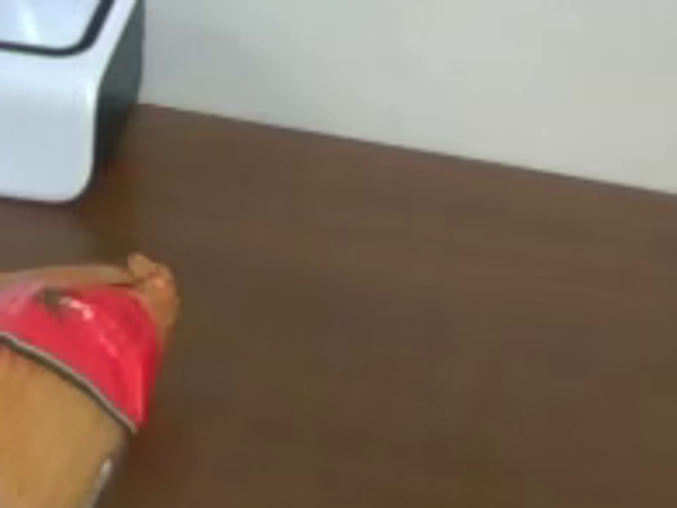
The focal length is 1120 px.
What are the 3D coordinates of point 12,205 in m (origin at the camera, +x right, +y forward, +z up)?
(-0.148, 0.532, 0.022)

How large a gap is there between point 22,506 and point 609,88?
401 mm

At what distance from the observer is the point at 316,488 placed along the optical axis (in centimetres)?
37.3

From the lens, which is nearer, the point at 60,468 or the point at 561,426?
the point at 60,468

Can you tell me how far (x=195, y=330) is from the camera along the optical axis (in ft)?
1.487

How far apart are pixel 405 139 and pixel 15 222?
0.732 ft

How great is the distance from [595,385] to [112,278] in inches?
7.51

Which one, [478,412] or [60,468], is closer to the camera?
[60,468]

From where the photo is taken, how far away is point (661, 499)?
38.3 cm

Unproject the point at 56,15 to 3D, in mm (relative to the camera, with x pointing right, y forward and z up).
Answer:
(-130, 544, 112)

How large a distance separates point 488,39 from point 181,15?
0.170 meters

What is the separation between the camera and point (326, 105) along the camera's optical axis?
2.088 ft

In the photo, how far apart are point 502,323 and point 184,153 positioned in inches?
8.27

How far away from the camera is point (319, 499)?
37.0cm

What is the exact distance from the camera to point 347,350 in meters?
0.450

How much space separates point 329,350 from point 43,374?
0.418 feet

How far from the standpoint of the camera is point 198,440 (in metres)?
0.391

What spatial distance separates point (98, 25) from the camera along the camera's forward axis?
1.777ft

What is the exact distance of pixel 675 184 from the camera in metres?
0.616

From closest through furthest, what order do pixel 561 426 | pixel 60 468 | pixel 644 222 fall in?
pixel 60 468 < pixel 561 426 < pixel 644 222

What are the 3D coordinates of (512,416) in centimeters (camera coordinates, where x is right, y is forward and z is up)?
(6.6, 41.8, -6.1)

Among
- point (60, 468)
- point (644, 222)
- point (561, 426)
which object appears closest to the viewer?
point (60, 468)

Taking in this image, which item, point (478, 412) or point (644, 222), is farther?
point (644, 222)
